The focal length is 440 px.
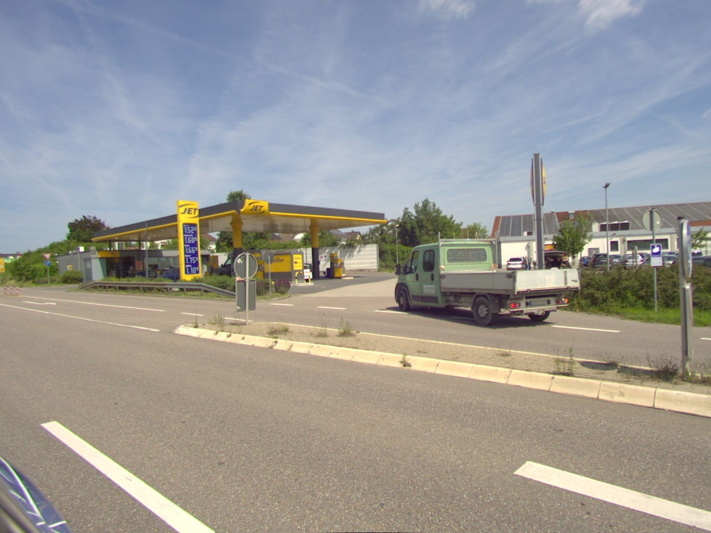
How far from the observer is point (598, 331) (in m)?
9.77

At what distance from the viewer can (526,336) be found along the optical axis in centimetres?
908

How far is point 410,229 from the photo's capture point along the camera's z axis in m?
67.9

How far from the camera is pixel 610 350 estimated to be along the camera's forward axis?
7367mm

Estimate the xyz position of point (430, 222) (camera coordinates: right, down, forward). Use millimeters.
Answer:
(13288, -7565, 77595)

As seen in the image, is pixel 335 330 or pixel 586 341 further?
pixel 335 330

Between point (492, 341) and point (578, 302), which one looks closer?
point (492, 341)

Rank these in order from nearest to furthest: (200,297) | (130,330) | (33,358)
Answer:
(33,358) < (130,330) < (200,297)

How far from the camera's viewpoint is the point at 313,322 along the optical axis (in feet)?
40.9

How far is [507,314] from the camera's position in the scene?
10.1 meters

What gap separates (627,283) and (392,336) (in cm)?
817

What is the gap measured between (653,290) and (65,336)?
1560 centimetres

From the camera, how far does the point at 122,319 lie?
49.0 ft

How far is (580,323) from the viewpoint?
11208 millimetres

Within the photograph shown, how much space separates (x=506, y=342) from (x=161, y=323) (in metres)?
9.99

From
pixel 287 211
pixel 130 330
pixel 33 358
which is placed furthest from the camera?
pixel 287 211

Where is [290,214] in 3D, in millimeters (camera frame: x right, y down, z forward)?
(-4966, -3925, 34327)

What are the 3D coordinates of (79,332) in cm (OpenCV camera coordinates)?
(-701, 164, 1159)

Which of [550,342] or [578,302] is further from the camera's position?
[578,302]

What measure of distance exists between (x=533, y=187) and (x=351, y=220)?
21729mm

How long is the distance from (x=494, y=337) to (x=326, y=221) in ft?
96.0

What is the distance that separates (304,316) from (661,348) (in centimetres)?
972

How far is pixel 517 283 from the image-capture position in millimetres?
9740
